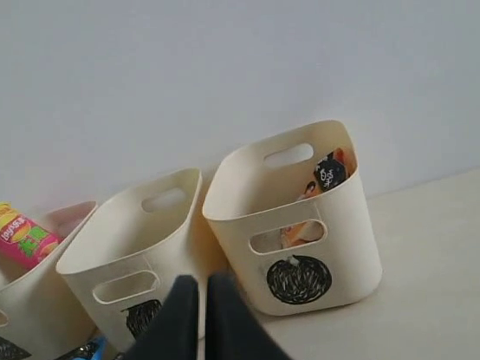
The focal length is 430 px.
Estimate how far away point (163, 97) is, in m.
0.637
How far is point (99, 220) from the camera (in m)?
0.650
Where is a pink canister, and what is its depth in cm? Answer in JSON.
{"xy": [15, 236], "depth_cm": 65.7}
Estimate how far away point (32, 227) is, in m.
0.675
